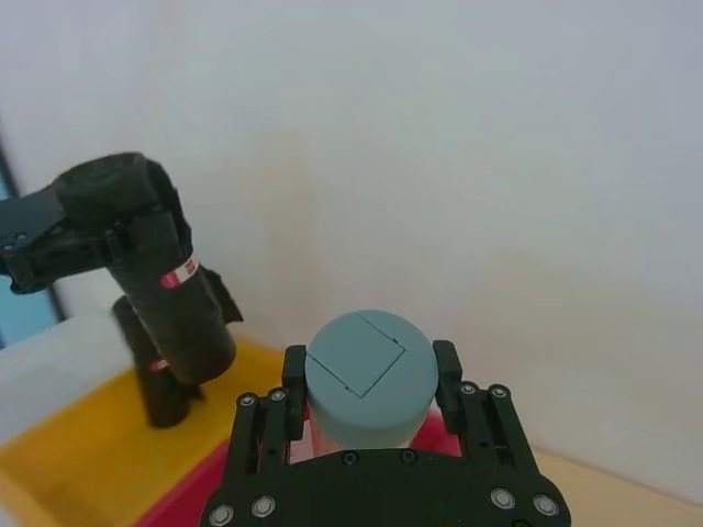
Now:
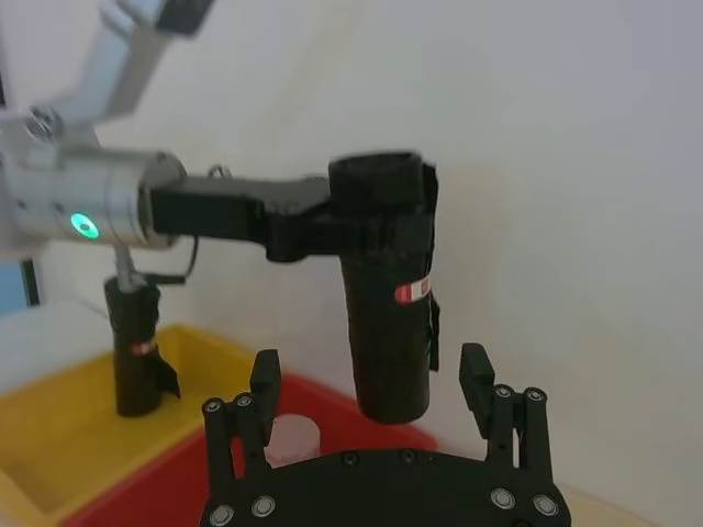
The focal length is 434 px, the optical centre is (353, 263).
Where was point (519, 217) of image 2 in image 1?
[520, 197]
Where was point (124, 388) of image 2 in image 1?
[152, 402]
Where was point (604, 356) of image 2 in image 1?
[627, 333]
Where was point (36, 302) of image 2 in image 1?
[62, 316]
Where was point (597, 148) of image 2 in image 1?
[599, 113]
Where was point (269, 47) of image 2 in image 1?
[233, 39]
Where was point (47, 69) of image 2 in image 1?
[22, 87]
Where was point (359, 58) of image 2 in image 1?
[328, 40]
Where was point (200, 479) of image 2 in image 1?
hidden
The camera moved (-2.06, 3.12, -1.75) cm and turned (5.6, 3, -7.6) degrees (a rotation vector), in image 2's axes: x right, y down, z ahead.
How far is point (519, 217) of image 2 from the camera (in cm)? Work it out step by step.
In image 1: (520, 197)
Lens distortion: small
Without the rotation = (520, 197) rotated by (-5.6, -3, 7.6) degrees = (498, 261)
Disparity in y = 261 − 217 = 44 px
Pixels from centre = 261 − 263 = -2 px
Depth = (focal length × move down − pixels from centre × move ahead) ÷ disparity = (434 × 3.12 − (-2) × (-1.75)) ÷ 44 = (1354.08 − 3.5) ÷ 44 = 1350.58 ÷ 44 = 30.7 cm
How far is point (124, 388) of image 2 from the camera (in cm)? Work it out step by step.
In image 1: (152, 402)
Lens distortion: small
Without the rotation = (152, 402) rotated by (-5.6, -3, 7.6) degrees = (95, 423)
Disparity in y = 423 − 388 = 35 px
Pixels from centre = 423 − 263 = 160 px
Depth = (focal length × move down − pixels from centre × move ahead) ÷ disparity = (434 × 3.12 − 160 × (-1.75)) ÷ 35 = (1354.08 − (-280)) ÷ 35 = 1634.08 ÷ 35 = 46.7 cm
